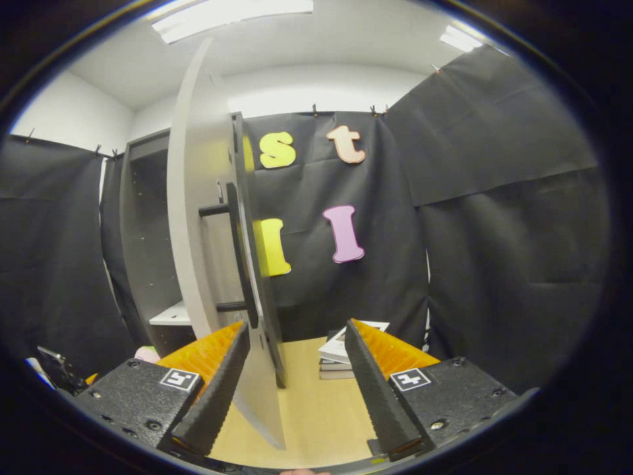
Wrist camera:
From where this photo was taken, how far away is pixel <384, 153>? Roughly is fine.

Approx. 103 centimeters.

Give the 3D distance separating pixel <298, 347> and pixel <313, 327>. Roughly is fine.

Approx. 16 centimeters.

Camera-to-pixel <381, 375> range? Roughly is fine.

Approx. 7 centimeters.

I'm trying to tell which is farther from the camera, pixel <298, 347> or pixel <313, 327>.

Pixel <313, 327>.

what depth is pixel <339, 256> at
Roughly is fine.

Approx. 96 centimeters.

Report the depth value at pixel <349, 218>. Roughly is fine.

Approx. 97 centimeters.

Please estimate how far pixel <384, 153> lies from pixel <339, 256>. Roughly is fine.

Approx. 68 centimeters.

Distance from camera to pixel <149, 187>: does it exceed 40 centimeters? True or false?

True.

